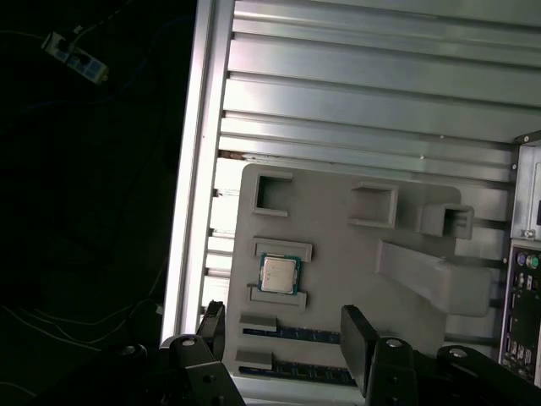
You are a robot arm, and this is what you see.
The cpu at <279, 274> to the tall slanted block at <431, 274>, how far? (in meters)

About 0.144 m.

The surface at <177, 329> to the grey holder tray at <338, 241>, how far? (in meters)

About 0.184 m.

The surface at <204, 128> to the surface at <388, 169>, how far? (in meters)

About 0.191 m.

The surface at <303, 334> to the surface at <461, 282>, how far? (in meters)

About 0.167 m.

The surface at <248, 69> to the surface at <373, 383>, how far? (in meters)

About 0.316 m.

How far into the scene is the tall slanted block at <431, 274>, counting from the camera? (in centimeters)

Depth: 20.9 cm.

